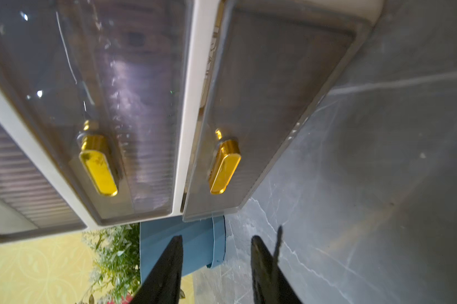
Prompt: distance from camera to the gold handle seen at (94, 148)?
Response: The camera is 4 inches from the gold handle seen at (94, 148).

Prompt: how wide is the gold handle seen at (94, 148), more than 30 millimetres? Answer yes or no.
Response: No

